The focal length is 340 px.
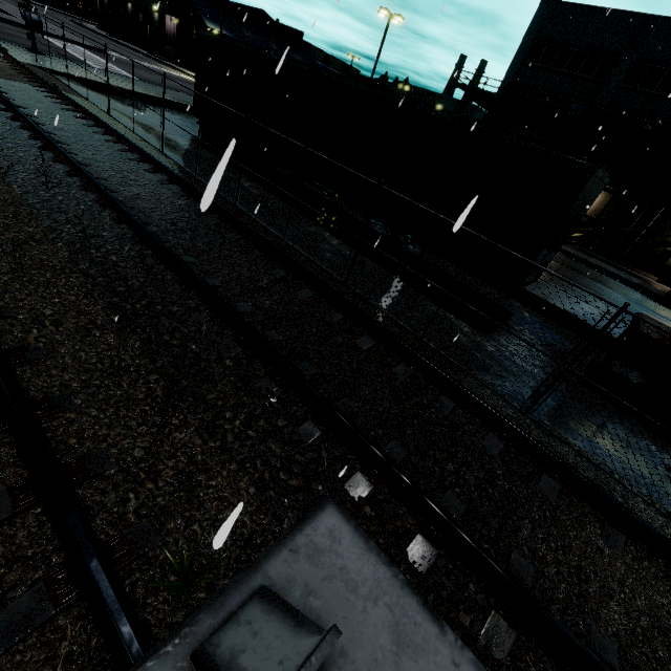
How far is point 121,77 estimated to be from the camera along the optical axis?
21.0 metres

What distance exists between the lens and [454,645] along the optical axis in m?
1.24

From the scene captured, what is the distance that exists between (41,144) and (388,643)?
11214 millimetres

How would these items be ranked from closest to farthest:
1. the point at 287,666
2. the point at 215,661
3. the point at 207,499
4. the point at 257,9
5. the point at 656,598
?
the point at 287,666, the point at 215,661, the point at 207,499, the point at 656,598, the point at 257,9

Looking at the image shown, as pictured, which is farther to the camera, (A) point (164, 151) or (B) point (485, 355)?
(A) point (164, 151)

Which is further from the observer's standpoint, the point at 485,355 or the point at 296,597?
the point at 485,355

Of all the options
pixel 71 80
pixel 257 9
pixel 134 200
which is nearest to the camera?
pixel 134 200

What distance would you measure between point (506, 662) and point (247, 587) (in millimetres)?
2668

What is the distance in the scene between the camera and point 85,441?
2.83 metres

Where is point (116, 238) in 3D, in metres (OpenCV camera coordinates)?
(-3.67, -1.63, 5.63)

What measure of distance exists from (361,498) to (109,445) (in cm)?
231

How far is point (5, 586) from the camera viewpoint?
203cm

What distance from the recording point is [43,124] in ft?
29.7

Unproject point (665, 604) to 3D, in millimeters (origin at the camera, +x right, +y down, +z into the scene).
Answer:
(3325, 2712, 3383)

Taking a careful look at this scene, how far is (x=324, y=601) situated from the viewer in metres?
1.22

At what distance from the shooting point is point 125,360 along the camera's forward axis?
148 inches

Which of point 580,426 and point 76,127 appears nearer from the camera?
point 580,426

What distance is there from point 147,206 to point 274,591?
7791mm

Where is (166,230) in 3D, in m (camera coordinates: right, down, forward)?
(-3.24, -2.02, 6.42)

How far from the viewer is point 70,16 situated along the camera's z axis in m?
69.9

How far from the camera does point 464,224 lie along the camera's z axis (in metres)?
8.09

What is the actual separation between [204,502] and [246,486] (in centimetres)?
39

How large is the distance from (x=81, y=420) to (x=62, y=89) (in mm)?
16643
